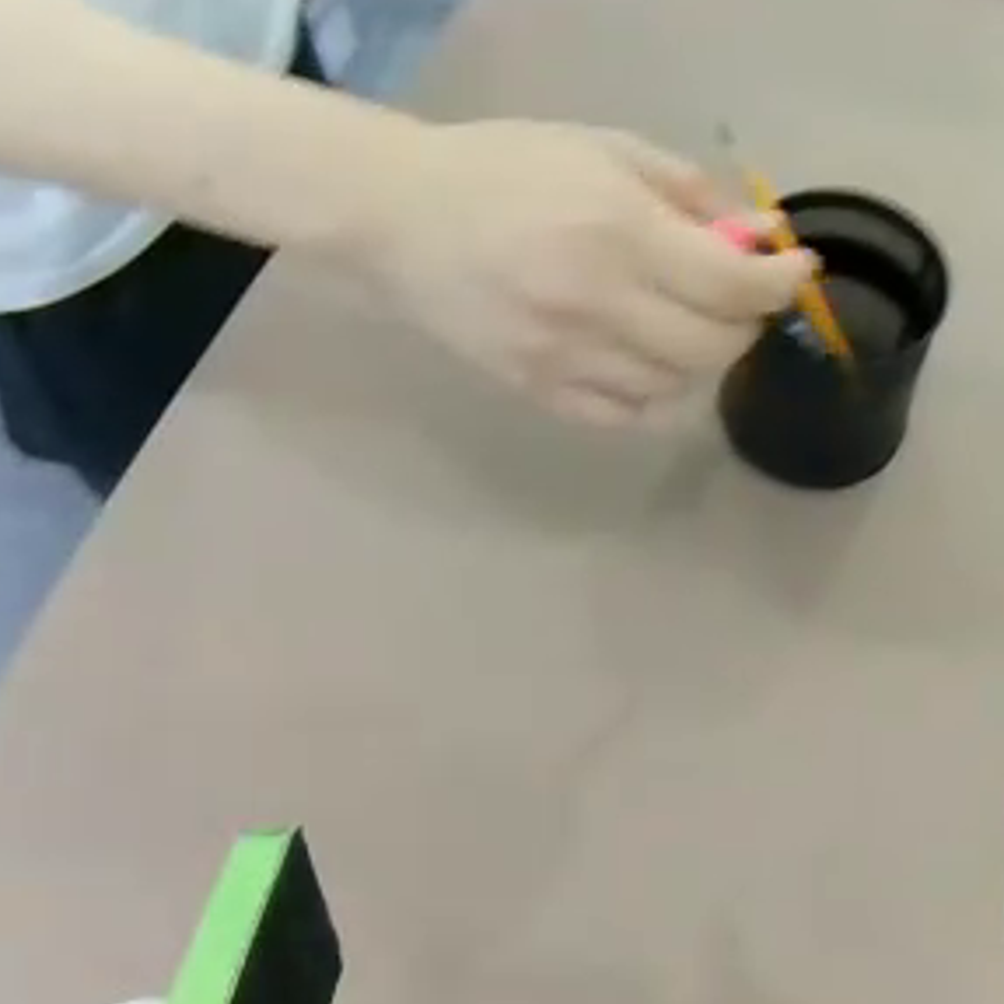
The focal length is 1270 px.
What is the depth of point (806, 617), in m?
0.507
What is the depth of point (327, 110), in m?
0.388
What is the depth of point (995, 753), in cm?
47.9
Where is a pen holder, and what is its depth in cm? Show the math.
Location: (809, 418)
Endpoints: (788, 484), (884, 203)
Size in the image = √((884 − 788)² + (484 − 203)²) = 297 px
Real size ≈ 12.2 cm
Distance = focal length × real size / size in the image = 1270 × 12.2 / 297 = 52.2 cm
